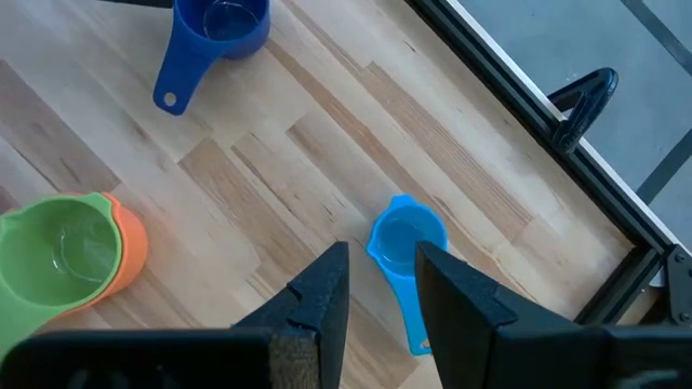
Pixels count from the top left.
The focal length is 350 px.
Q: how much left or right till im lined up with the light blue cup near [409, 225]
A) 3.8 cm to the left B) 3.8 cm to the right
A: B)
Q: So is the green measuring cup near [61, 244] left of the fingers, or right of them?
A) right B) left
A: B)
